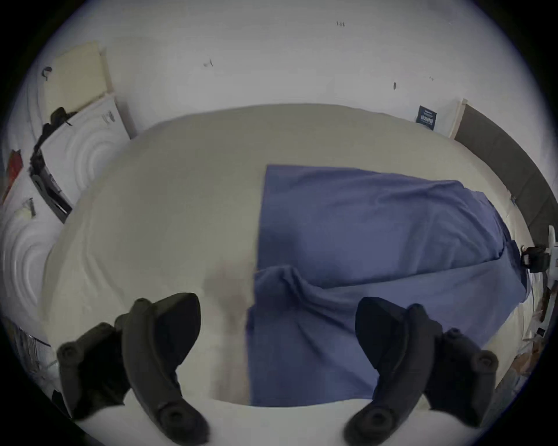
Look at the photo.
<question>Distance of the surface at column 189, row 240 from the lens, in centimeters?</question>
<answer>19.2 cm</answer>
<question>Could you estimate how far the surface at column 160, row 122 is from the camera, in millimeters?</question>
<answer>721 mm</answer>
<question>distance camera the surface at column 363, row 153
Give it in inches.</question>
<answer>12.2 in</answer>
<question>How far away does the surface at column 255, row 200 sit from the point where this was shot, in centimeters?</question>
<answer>22.7 cm</answer>
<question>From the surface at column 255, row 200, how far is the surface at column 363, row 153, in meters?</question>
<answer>0.262 m</answer>
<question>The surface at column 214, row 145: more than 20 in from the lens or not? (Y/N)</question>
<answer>N</answer>
